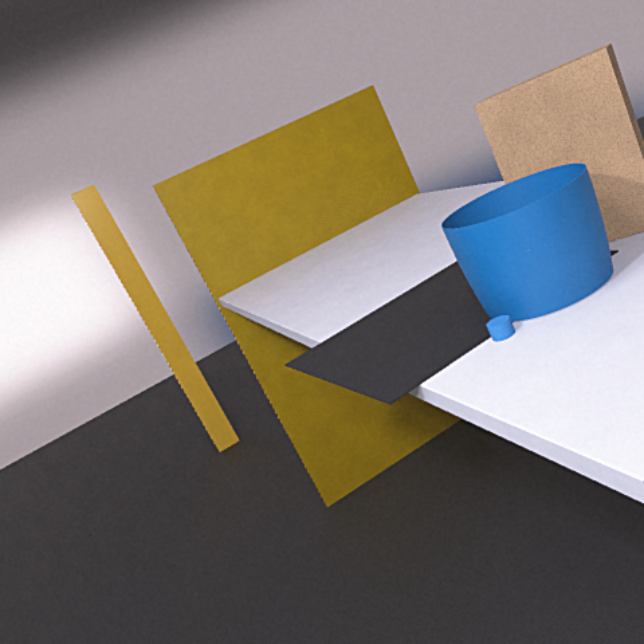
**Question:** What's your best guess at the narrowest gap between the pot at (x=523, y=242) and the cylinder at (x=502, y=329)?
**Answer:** Approx. 1.4 cm

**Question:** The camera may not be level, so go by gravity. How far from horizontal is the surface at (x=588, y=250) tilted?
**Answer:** Approx. 84 degrees

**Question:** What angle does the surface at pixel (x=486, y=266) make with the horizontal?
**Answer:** Approx. 86 degrees

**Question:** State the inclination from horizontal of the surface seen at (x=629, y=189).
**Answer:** Approx. 90 degrees

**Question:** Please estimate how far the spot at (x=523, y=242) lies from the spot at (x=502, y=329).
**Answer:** Approx. 10.8 cm

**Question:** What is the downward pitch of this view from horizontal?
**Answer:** Approx. 13 degrees

